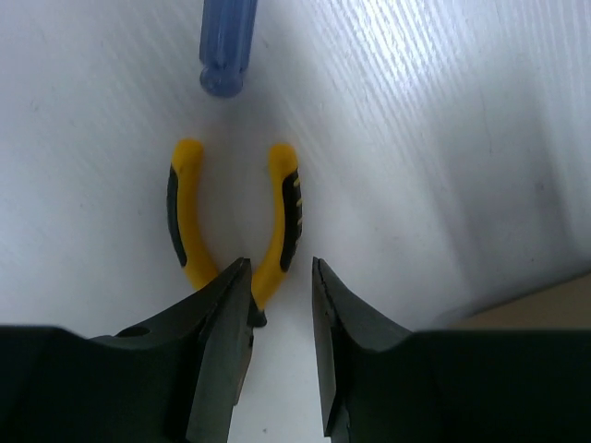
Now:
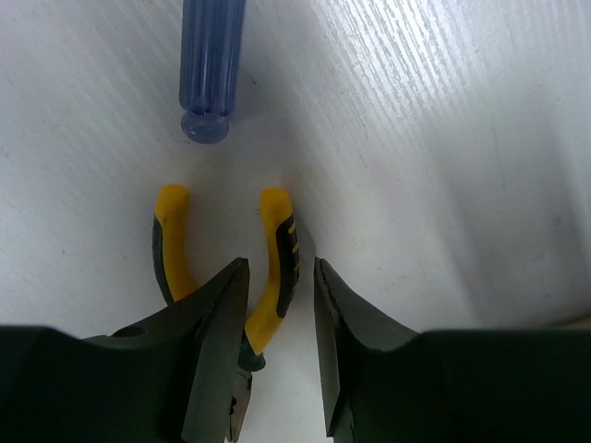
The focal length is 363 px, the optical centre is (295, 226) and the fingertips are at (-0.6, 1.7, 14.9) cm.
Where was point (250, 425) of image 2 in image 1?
[250, 389]
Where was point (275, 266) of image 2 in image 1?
[280, 219]
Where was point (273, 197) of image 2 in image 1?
[281, 152]
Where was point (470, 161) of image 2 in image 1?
[460, 125]
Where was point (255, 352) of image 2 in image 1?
[258, 306]
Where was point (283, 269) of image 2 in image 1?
[287, 223]
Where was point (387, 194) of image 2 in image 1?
[384, 154]
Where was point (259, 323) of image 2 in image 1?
[263, 278]
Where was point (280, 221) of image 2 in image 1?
[286, 174]
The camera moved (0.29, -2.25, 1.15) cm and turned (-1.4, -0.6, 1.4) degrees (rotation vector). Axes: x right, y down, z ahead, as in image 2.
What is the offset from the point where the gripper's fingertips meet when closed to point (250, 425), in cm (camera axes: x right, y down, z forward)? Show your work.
In image 1: (250, 389)
Lens distortion: small
With the camera's turn undone = (250, 389) rotated by (1.4, 0.6, -1.4) degrees = (258, 379)
Disparity in y = 379 - 425 = -46 px
Pixels from centre = 379 - 226 = 153 px
Depth = (focal length * move down - pixels from centre * move ahead) / disparity = (363 * (-2.25) - 153 * 1.15) / (-46) = (-816.75 - 175.95) / (-46) = -992.7 / (-46) = 21.6 cm
Right of the camera ~ -2.7 cm
Down from the camera ~ 12.0 cm
From the fingertips = (right, down, depth) - fingertips = (-2.7, 12.0, 21.6) - (-0.6, 1.7, 14.9) = (-2.1, 10.3, 6.7) cm
Between the fingers? no
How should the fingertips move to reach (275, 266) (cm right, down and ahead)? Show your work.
In image 1: (280, 219)
Lens distortion: small
With the camera's turn undone = (280, 219) rotated by (1.4, 0.6, -1.4) degrees = (284, 210)
Disparity in y = 210 - 266 = -56 px
Pixels from centre = 210 - 226 = -16 px
Depth = (focal length * move down - pixels from centre * move ahead) / disparity = (363 * (-2.25) - (-16) * 1.15) / (-56) = (-816.75 - (-18.4)) / (-56) = -798.35 / (-56) = 14.3 cm
Right of the camera = (x - centre x) * depth / focal length = (275 - 295) * 14.3 / 363 = -0.8 cm
Down from the camera = (y - centre y) * depth / focal length = (266 - 226) * 14.3 / 363 = 1.6 cm
From the fingertips = (right, down, depth) - fingertips = (-0.8, 1.6, 14.3) - (-0.6, 1.7, 14.9) = (-0.2, -0.1, -0.6) cm
Between the fingers? yes
